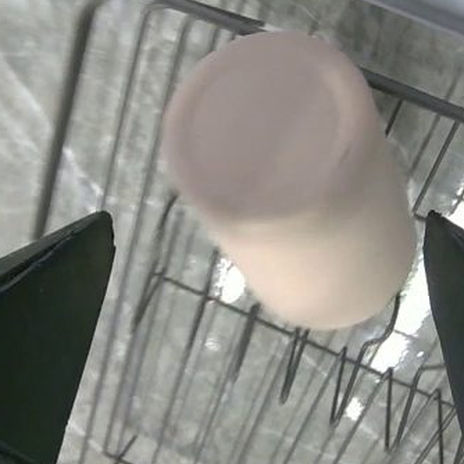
After a 4 inches push forward along its pointing axis, is the end effector still shy of the dish rack @ (213,398)?
No
Relative to the gripper, is the dish rack @ (213,398) on the left?
Yes
